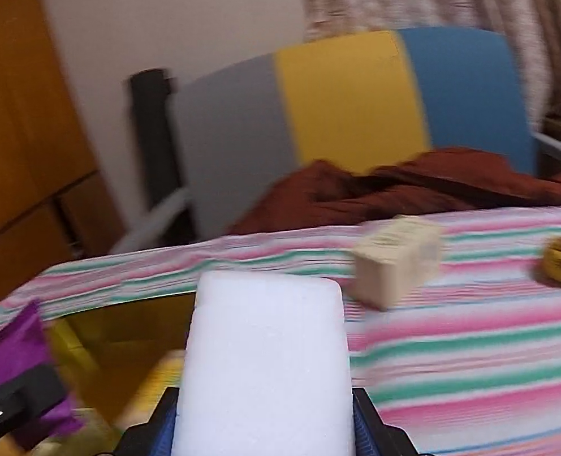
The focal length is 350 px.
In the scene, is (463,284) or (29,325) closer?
(29,325)

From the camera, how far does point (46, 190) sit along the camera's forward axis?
105.6 centimetres

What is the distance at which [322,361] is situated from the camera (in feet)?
0.355

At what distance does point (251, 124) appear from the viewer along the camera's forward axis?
1.017 m

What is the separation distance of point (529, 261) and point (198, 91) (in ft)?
3.324

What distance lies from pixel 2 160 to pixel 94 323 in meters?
0.915

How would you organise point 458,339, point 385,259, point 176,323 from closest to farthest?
1. point 458,339
2. point 385,259
3. point 176,323

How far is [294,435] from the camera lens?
87 mm

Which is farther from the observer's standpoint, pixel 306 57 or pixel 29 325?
pixel 306 57

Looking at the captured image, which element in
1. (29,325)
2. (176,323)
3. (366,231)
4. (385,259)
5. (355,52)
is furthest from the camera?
(355,52)

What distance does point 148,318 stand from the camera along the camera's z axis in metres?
0.346

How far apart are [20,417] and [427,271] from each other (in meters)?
0.338

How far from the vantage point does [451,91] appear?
0.879 metres

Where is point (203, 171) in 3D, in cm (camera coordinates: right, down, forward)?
(-23.8, -18.3, 108.0)

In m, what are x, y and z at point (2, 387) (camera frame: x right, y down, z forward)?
(-0.112, 0.057, 0.095)

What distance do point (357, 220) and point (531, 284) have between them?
0.319m

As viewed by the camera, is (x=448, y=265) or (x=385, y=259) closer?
(x=385, y=259)

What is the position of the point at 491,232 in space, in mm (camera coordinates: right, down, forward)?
(268, -8, 386)

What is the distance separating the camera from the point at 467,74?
2.823ft

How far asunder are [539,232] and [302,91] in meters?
0.767

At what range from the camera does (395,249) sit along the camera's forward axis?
11.76 inches

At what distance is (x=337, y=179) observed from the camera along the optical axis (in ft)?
2.210

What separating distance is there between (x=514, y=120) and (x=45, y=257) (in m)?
1.567
